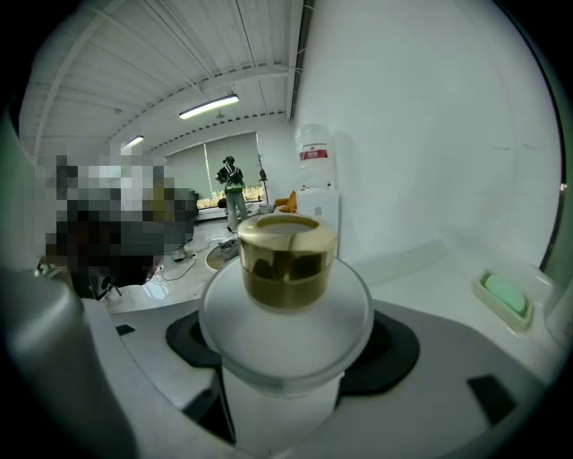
**Work out how much farther pixel (190, 133) lies from the camera than pixel (191, 250) does.**
In this image, pixel (190, 133) is behind pixel (191, 250) by roughly 94 centimeters.

**Work out how much farther pixel (289, 142) lies from the camera than pixel (195, 250) does.**
In this image, pixel (289, 142) is behind pixel (195, 250) by roughly 122 centimeters.

**Work out how much farther pixel (276, 108) lies from the camera than pixel (195, 296) does.**
In this image, pixel (276, 108) is behind pixel (195, 296) by roughly 168 centimeters.

**Range to pixel (201, 237)?**
From the lens, pixel (201, 237) is about 288 centimeters away.

**What's the as-the-crow-flies distance from pixel (289, 142) to pixel (201, 237)?**
The distance of pixel (289, 142) from pixel (201, 237) is about 337 centimeters.

